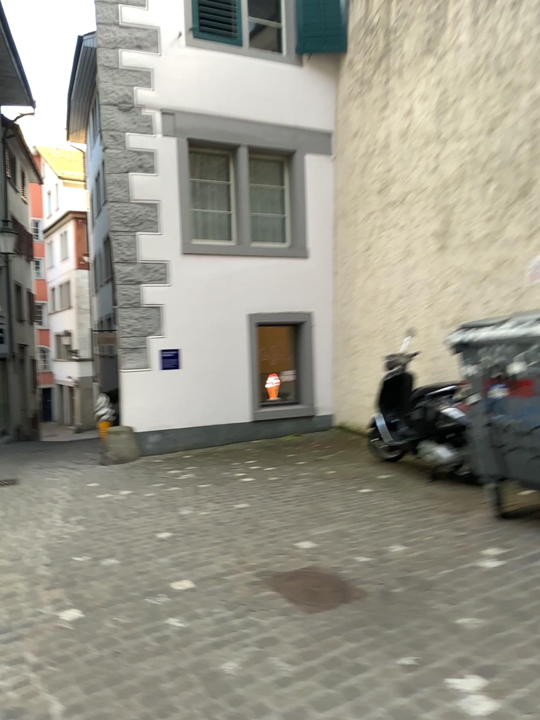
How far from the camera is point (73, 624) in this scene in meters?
2.87

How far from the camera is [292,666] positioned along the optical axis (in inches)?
91.1

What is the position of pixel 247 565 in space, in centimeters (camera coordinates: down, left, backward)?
(122, 12, -342)

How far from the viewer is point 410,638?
7.95ft

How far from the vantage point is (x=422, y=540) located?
3566 mm

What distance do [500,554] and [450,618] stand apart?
82 centimetres

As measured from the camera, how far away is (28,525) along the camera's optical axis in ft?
15.7

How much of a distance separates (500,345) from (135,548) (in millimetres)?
2703

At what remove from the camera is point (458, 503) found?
168 inches

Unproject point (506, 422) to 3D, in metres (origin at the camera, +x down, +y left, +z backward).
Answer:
(0.42, -1.44, -3.63)

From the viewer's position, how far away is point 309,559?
343 cm

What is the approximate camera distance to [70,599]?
10.4ft

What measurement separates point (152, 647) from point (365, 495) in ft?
8.46

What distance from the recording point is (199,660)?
2.42 metres

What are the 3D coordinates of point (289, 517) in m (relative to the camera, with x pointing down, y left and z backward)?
(1.20, -0.15, -4.33)
